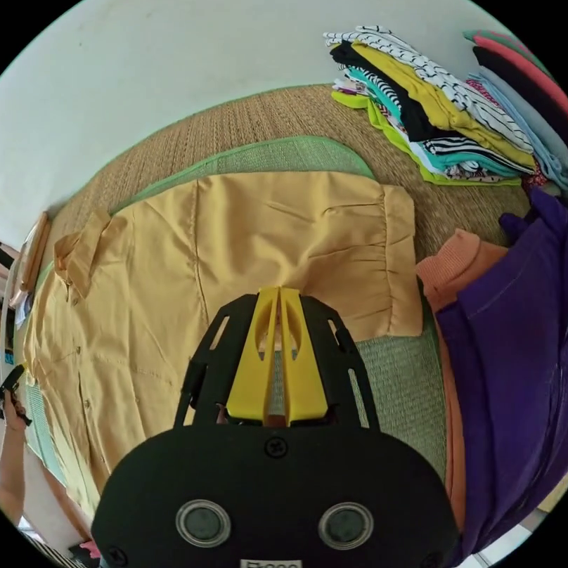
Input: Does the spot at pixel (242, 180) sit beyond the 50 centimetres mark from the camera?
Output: no
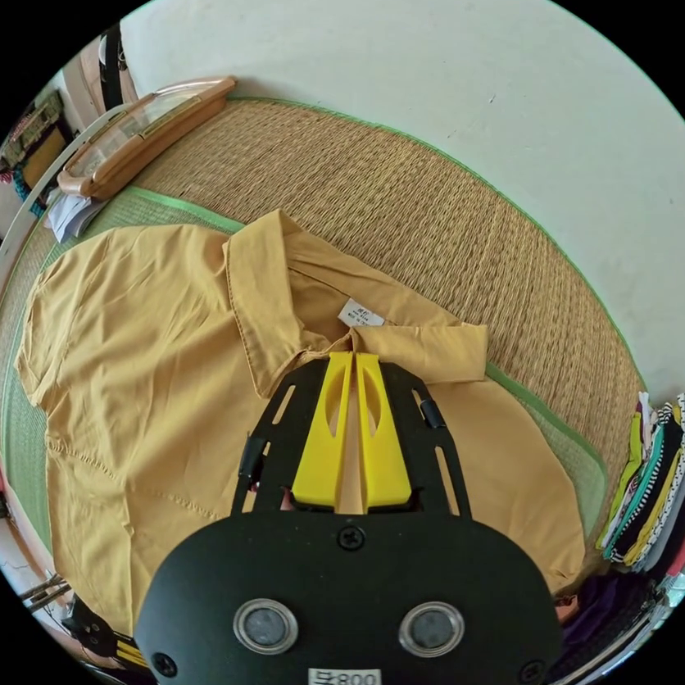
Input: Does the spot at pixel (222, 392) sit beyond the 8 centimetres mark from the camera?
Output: yes
